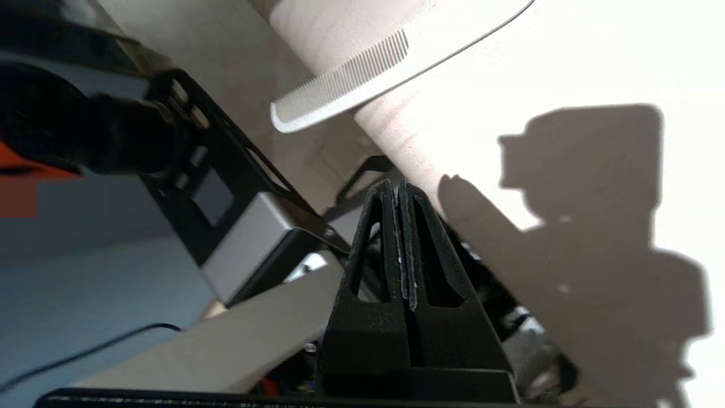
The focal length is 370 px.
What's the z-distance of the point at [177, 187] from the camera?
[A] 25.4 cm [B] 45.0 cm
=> [B]
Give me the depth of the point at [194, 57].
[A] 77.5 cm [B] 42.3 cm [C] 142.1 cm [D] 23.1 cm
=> [C]
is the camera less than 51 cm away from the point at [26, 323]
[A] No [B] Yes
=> [A]
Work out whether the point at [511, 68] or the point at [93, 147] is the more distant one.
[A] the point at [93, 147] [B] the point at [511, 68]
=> [A]
